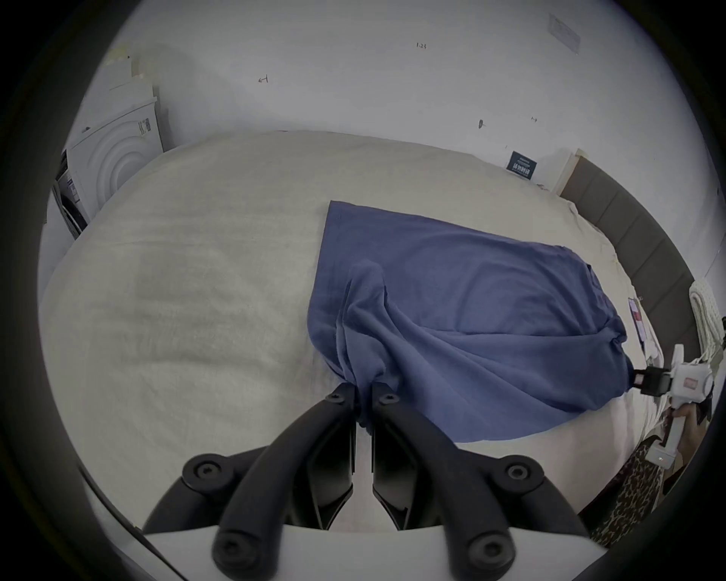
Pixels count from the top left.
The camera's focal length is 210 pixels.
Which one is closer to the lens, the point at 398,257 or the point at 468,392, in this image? the point at 468,392
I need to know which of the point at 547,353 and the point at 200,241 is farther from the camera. the point at 200,241
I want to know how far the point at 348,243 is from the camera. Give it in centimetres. 27.4 cm
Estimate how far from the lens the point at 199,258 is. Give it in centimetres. 23.5 cm
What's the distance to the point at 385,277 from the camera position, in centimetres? 24.2 cm
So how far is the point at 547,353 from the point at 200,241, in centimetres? 51.6 cm
